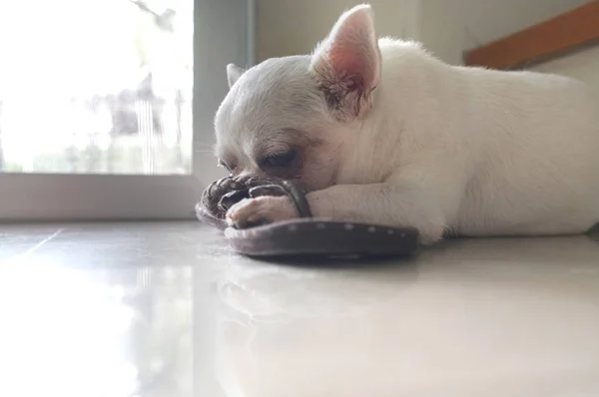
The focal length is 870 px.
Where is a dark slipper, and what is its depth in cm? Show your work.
Location: (299, 228)
Endpoints: (196, 208), (417, 248)
Apparent size = √((417 − 196)² + (248 − 208)²) = 225 px
True size ≈ 17.0 cm
Distance = focal length × true size ÷ apparent size = 870 × 17.0 ÷ 225 = 65.7 cm
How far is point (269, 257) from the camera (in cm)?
68.0
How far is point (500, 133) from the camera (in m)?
0.829
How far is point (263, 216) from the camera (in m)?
0.683
